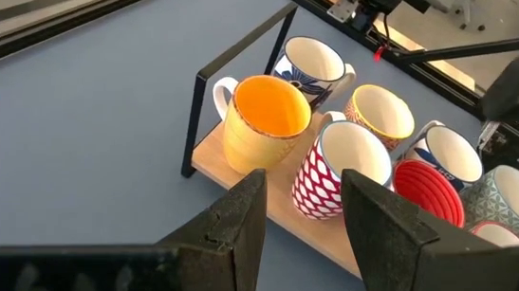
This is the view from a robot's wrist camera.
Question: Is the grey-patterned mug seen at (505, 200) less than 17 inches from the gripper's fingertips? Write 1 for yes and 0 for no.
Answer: 1

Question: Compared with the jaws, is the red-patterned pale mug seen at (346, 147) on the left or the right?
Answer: Right.

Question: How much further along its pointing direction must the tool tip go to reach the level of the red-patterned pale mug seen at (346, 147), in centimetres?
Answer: 20.6 centimetres.

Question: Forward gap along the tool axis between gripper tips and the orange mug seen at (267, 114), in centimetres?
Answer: 23.8 centimetres.

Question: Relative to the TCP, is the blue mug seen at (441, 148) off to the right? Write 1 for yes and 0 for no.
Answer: 1

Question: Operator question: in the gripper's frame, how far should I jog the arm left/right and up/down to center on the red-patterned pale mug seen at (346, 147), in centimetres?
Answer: Right 6.4 centimetres, down 7.7 centimetres.

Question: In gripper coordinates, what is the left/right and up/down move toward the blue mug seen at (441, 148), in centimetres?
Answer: Right 19.4 centimetres, down 9.9 centimetres.

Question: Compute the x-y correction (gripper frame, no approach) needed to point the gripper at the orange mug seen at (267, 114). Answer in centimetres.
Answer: Left 2.2 centimetres, down 4.9 centimetres.

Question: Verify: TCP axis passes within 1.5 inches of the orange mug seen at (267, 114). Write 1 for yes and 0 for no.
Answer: 0

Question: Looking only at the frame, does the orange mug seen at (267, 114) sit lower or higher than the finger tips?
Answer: Higher.

